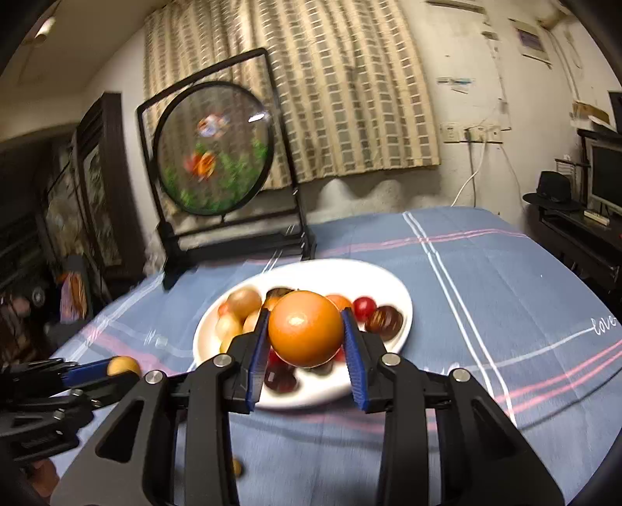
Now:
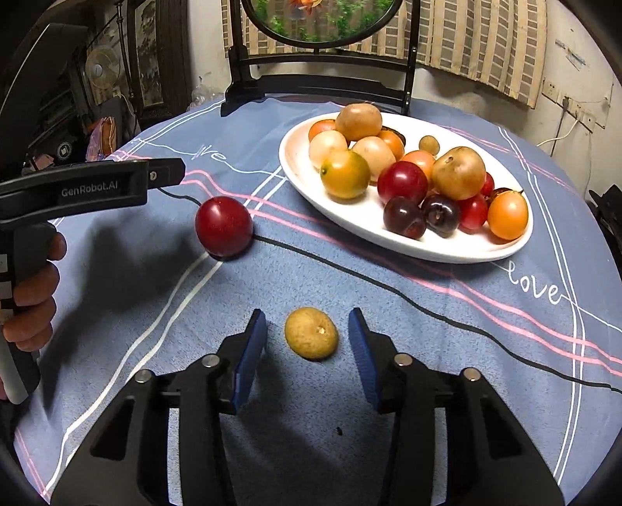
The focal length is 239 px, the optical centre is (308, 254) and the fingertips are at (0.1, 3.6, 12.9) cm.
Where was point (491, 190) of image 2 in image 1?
[370, 311]
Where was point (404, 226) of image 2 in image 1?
[274, 387]
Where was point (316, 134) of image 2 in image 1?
[221, 317]
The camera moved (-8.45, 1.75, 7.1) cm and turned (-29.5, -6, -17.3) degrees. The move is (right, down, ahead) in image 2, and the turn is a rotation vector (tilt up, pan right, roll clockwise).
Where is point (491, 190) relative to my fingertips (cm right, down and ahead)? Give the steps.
Match in image 1: (370, 311)
Lens distortion: too large to triangulate
Depth by eye ~ 17.7 cm
Right of the camera ~ 18.1 cm
Down from the camera ~ -6.3 cm
Offset = (right, down, depth) - fingertips = (18.1, -6.3, 17.7) - (0.1, 3.6, 12.9) = (18.0, -9.9, 4.8) cm
Is that point where the fingertips would close? no
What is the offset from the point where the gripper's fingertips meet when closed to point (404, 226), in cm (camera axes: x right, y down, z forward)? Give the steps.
Match in image 1: (274, 387)
Lens distortion: too large to triangulate
Depth by eye ~ 13.8 cm
Right of the camera ~ 6.0 cm
Down from the camera ~ -1.7 cm
Offset = (right, down, depth) - fingertips = (6.0, -1.7, 13.8) - (0.1, 3.6, 12.9) = (5.9, -5.3, 0.9) cm
Is that point where the fingertips would close? no
